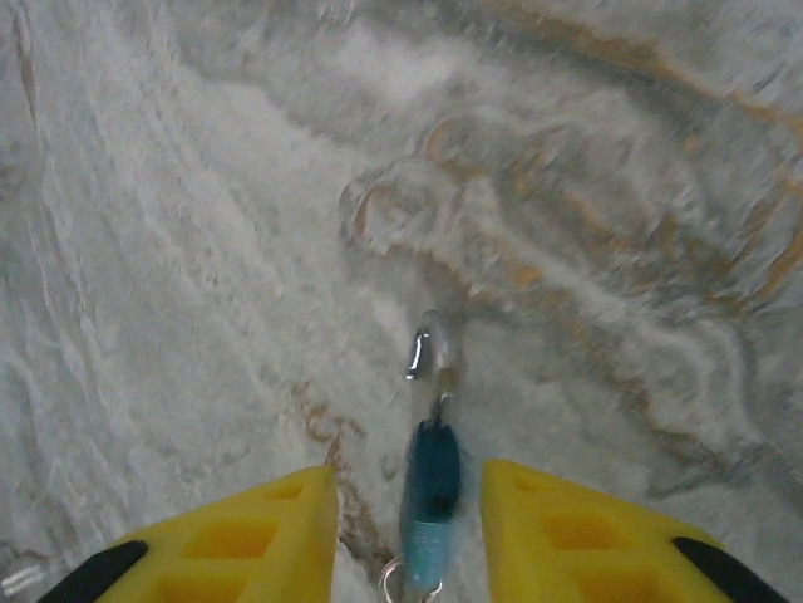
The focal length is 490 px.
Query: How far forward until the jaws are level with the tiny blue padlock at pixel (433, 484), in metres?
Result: 0.009 m
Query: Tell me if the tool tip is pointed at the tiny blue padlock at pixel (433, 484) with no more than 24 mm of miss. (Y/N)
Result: Y
